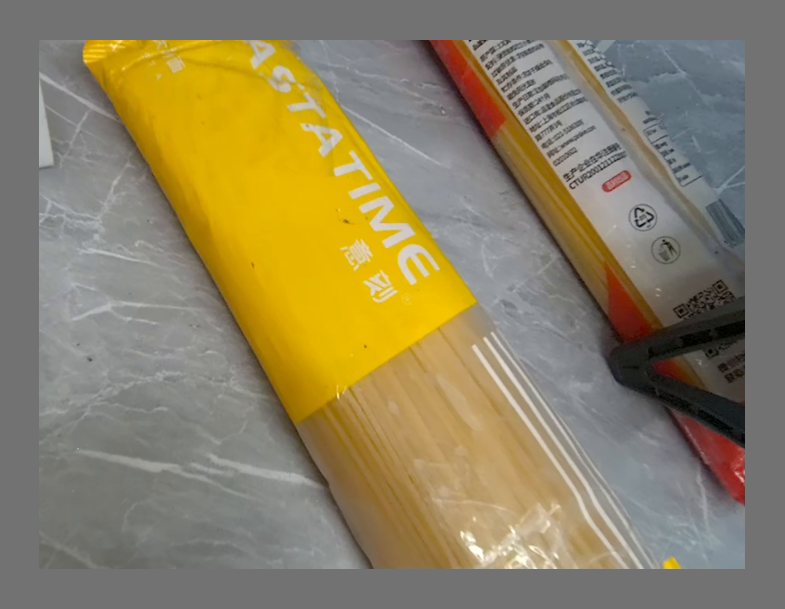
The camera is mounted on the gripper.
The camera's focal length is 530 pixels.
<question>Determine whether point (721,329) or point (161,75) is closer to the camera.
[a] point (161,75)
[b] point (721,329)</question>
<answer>a</answer>
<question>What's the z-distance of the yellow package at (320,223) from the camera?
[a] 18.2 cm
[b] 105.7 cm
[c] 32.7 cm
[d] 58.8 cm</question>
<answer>a</answer>
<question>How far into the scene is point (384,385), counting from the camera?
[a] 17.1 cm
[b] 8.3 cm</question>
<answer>a</answer>
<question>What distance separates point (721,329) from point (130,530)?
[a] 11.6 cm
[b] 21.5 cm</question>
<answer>b</answer>
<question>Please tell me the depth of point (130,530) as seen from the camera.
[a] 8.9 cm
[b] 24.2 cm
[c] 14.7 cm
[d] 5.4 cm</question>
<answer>c</answer>
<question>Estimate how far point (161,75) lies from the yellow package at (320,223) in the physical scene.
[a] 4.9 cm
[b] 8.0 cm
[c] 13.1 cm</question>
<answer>b</answer>
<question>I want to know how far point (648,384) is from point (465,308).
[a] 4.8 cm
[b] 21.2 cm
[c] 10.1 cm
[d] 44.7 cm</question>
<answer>c</answer>
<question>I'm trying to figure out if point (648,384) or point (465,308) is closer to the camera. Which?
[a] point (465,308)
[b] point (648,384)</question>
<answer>a</answer>
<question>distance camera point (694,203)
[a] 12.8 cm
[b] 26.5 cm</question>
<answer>b</answer>
